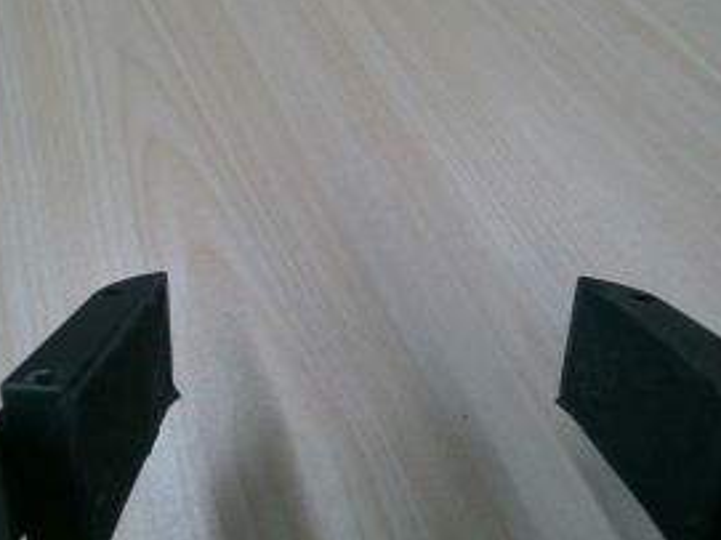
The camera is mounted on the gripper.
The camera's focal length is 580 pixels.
> Guess how far the surface at (717, 517) is from the lens. [millimeters]
69 mm
> Guess how far the surface at (690, 522) is from the lens. [millimeters]
72 mm
> Guess how far the surface at (349, 91) is from the lens. [millimeters]
173 mm
